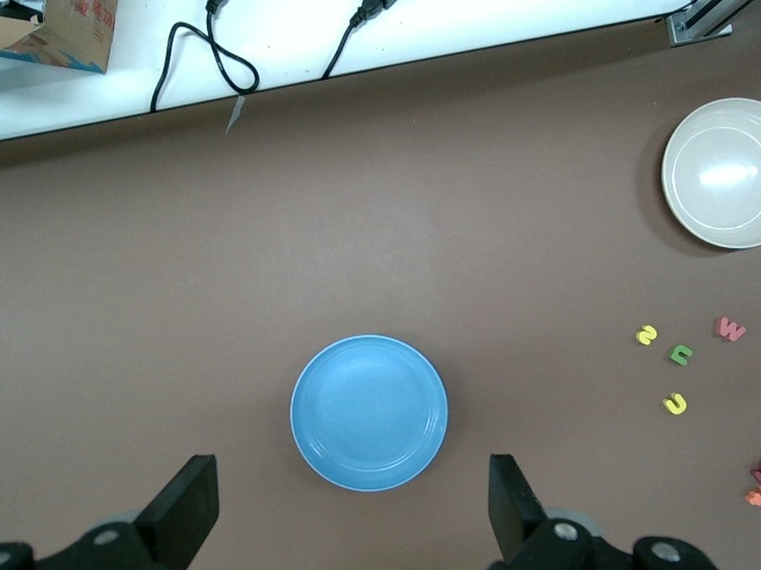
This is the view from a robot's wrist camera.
Q1. In this image, is the blue plate narrower than 97 millimetres? Reply YES or NO.
A1. NO

Q2. How far off is the blue plate from whoever took this picture in mm? No need to be exact. Spell it out.
A2. five hundred ninety-eight millimetres

